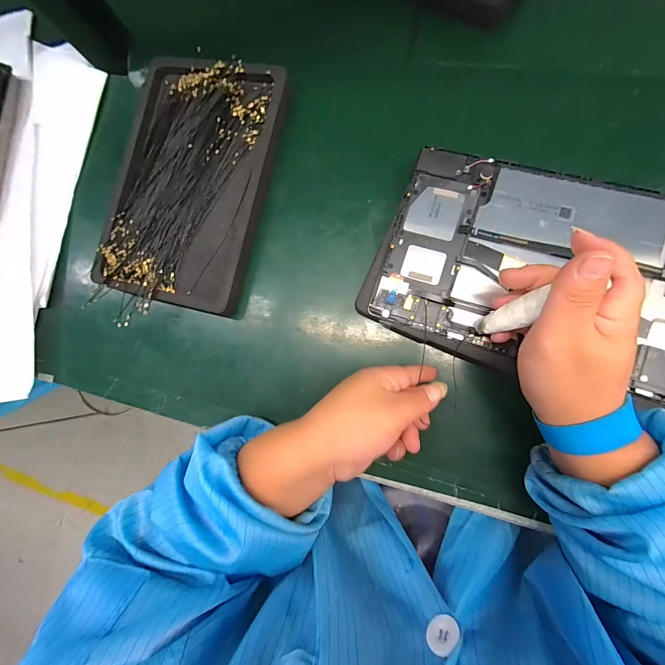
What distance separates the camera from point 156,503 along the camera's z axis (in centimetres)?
20.8

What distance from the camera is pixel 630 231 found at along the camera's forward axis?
0.772 ft

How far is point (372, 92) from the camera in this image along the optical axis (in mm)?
346

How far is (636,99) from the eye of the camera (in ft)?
0.86

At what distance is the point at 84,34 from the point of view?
0.998 feet

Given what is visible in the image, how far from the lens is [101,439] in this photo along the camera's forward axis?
1.20 meters

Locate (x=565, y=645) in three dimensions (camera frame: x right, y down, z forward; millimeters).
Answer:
(141, 190, 188)

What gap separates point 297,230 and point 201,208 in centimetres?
9.7

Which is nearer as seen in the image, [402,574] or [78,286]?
[402,574]

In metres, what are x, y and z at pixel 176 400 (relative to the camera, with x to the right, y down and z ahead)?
(-0.157, 0.069, 0.312)

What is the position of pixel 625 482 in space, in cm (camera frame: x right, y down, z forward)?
(15.7, 8.1, 16.6)

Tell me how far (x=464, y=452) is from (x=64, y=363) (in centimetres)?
41.9

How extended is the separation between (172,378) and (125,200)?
0.19 metres

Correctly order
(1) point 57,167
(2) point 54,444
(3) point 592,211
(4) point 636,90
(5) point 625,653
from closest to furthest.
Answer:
(5) point 625,653 < (3) point 592,211 < (4) point 636,90 < (1) point 57,167 < (2) point 54,444

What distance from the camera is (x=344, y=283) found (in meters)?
0.30

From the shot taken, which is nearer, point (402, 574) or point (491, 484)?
point (402, 574)

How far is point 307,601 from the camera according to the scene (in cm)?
19.8

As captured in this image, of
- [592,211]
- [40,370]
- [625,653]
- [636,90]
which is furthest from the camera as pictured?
[40,370]

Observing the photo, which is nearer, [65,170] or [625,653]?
[625,653]

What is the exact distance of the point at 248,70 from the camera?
0.30 meters

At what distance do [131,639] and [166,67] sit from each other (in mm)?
466

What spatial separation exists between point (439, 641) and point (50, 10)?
1.890 ft

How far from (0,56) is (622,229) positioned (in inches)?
26.53
